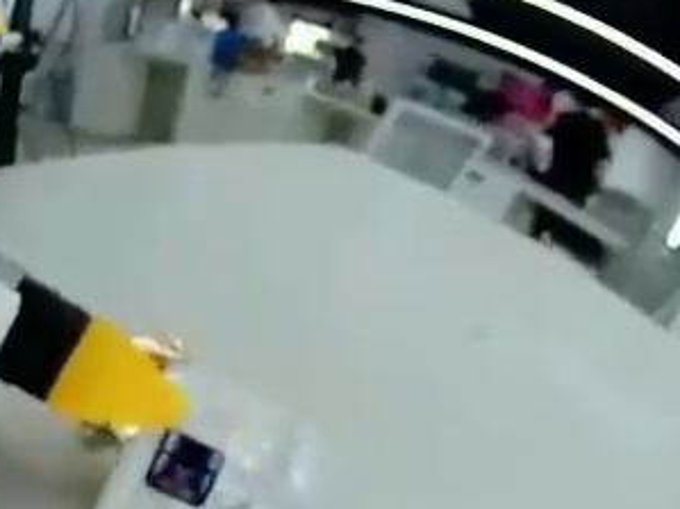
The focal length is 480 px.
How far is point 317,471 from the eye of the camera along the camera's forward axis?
189 millimetres

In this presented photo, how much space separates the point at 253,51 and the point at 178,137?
721mm

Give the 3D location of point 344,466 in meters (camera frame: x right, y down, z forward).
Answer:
(0.004, 0.092, 0.197)

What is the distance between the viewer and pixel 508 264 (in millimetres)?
639

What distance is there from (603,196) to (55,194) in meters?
3.980

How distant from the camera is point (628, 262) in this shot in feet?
6.170

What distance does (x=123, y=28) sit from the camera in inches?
129.80

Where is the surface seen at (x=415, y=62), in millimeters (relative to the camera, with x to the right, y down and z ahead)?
(668, -1630, 3823)

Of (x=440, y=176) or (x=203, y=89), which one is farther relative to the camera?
(x=203, y=89)

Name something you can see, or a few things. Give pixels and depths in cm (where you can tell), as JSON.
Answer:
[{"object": "white table", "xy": [567, 485], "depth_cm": 24.1}, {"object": "clear crinkled plastic packet", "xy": [221, 482]}]

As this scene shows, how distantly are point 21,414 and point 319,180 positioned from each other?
21.74 inches

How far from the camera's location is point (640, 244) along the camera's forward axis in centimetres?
188.4

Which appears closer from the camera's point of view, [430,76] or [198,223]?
[198,223]

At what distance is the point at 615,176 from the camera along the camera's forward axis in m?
3.567

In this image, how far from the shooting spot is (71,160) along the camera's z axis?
1.527 ft

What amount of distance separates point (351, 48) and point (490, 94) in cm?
118.5

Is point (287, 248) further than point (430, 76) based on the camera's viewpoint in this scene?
No

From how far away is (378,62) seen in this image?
3876mm
